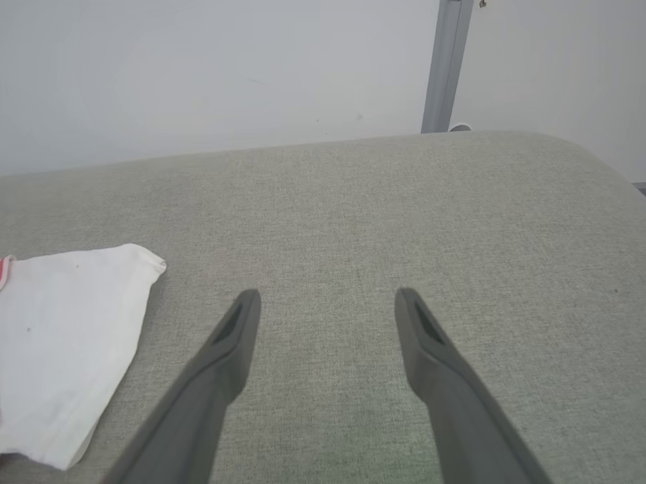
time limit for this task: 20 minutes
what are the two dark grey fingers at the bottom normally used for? they're used for gripping and picking things up.
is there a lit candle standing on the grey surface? no, there's no candle on it.
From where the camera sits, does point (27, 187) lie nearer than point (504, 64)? Yes.
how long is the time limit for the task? 20 minutes
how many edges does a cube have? a cube has twelve edges.
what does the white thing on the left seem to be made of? some kind of fabric
